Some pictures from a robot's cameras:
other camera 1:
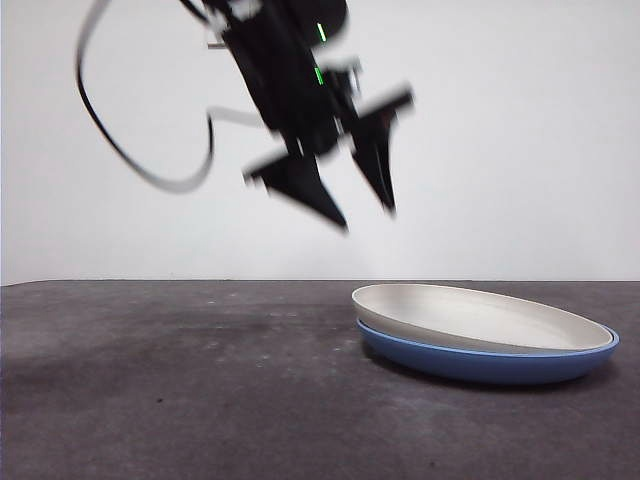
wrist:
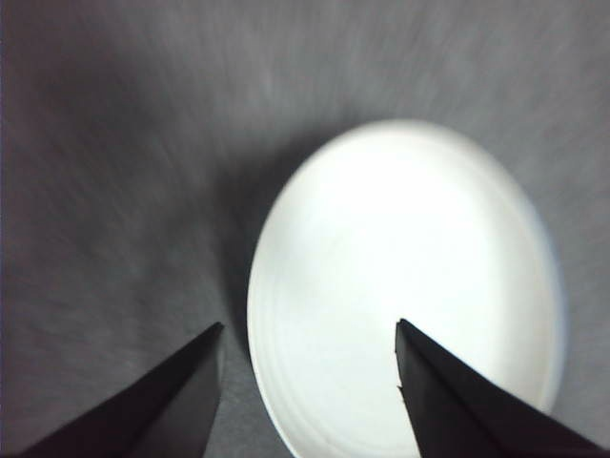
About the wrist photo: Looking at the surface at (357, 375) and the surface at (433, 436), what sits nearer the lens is the surface at (433, 436).
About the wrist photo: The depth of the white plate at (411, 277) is 0.266 m.
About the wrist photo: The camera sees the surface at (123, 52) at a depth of 0.234 m.
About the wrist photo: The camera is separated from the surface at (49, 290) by 0.207 m.
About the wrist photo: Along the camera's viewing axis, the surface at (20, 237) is 0.207 m out.
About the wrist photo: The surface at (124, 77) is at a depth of 0.233 m.
